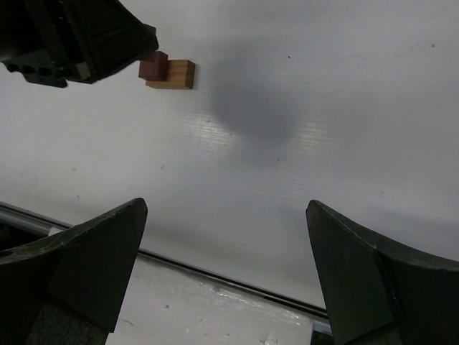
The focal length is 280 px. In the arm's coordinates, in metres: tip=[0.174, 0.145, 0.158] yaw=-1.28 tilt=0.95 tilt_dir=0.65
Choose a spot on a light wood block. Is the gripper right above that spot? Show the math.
Light wood block: pixel (181, 70)
Where the gripper would land: (294, 189)
Error right in the picture ≈ -0.125 m
Error up in the picture ≈ 0.130 m
Picture right, in the arm's axes = (cos(yaw), sin(yaw)) = (cos(-1.28), sin(-1.28)) = (0.287, -0.958)
Picture up, in the arm's axes = (-sin(yaw), cos(yaw)) = (0.958, 0.287)
Move = error right × picture right + error up × picture up = -0.125 × (0.287, -0.958) + 0.130 × (0.958, 0.287) = (0.089, 0.157) m
Goal = tip + move = (0.174, 0.145) + (0.089, 0.157) = (0.263, 0.302) m
Length of the move = √(0.089² + 0.157²) = 0.180 m
Lined up (within 0.02 m)? 0.180 ≥ 0.02, so no
